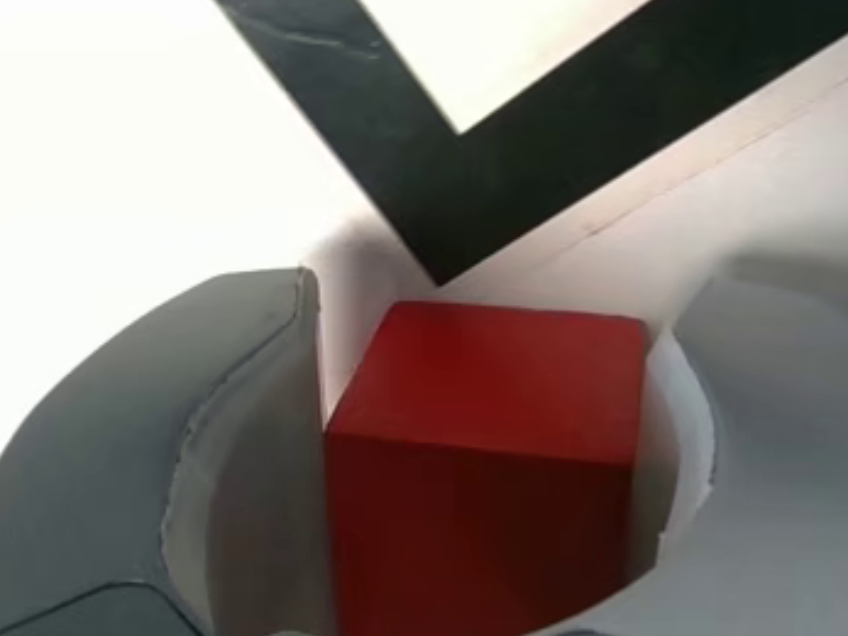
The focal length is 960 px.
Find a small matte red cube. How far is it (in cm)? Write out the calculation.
Location: (485, 424)
Endpoints: (326, 471), (628, 493)
Span in the image = sqrt((628 - 326)^2 + (493 - 471)^2) = 303 px
Actual span ≈ 3.7 cm
Depth = focal length * actual span / span in the image = 960 * 3.7 / 303 = 11.7 cm
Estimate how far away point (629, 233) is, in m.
0.14
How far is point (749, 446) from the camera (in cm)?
8.0
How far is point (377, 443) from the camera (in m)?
0.12
